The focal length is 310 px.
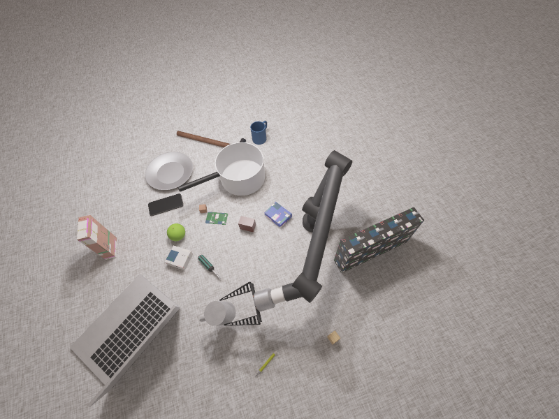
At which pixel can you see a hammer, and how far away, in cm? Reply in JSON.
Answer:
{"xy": [205, 139], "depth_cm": 145.1}

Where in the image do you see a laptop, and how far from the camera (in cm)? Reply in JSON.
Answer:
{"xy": [124, 332], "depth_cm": 104.2}

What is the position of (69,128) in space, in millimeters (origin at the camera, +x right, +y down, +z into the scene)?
(-1056, -406, 1550)

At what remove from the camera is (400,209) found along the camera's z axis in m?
1.257

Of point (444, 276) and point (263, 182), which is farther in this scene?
point (263, 182)

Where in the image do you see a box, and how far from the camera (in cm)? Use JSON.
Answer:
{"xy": [278, 214], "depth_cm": 123.3}

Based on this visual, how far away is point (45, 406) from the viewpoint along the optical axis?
953 mm

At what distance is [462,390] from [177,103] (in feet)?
5.564

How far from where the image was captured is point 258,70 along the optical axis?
1.731 meters

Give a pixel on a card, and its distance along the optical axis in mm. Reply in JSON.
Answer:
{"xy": [216, 218], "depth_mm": 1264}

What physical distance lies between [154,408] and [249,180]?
32.39 inches

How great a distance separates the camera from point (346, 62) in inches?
68.43

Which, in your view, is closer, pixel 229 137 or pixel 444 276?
pixel 444 276

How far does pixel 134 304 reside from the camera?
1.089 metres

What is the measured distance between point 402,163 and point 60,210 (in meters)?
1.495

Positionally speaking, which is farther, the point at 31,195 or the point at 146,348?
the point at 31,195

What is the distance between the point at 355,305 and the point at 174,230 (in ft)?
2.353

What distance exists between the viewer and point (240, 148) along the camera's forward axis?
4.401ft

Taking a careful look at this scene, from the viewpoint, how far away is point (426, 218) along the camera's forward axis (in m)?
1.232

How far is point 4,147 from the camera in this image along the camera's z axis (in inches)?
59.10

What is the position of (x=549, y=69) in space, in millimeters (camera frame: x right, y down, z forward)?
(1446, -750, 1651)
